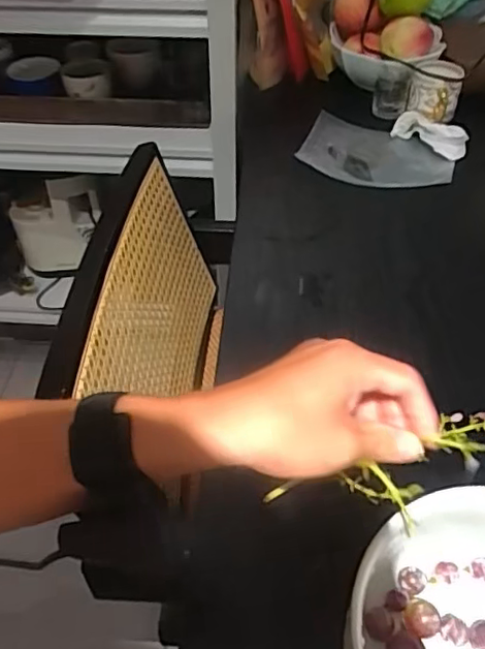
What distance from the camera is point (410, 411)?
0.37 metres

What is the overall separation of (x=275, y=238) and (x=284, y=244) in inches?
0.58

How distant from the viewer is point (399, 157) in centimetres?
81.2

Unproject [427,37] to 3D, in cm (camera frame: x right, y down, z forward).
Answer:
(27.3, -42.4, 87.4)

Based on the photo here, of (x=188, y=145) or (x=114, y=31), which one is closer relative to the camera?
(x=114, y=31)

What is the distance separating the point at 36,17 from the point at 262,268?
20.19 inches

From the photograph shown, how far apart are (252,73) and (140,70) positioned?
0.20m

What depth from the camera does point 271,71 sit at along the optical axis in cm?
95.1

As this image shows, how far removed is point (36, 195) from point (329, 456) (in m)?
1.11

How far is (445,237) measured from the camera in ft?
2.17

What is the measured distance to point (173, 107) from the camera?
0.98 m

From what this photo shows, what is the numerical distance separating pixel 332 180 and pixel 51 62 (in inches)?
23.01

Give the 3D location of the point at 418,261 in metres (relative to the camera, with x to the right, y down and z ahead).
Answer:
(0.188, -0.068, 0.643)

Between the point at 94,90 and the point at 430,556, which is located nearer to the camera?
the point at 430,556

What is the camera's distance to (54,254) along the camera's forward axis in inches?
48.99

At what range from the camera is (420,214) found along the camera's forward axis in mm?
685

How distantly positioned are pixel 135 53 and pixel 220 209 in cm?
29.4

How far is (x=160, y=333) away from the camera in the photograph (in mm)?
705

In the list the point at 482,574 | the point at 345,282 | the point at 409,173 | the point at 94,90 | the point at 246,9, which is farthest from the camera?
the point at 94,90

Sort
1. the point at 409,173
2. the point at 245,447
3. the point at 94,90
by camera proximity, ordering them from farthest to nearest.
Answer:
the point at 94,90
the point at 409,173
the point at 245,447

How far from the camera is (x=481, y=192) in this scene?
0.73m

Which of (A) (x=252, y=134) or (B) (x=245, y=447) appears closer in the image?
(B) (x=245, y=447)

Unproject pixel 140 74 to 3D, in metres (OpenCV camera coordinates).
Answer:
(-0.171, -0.421, 0.999)
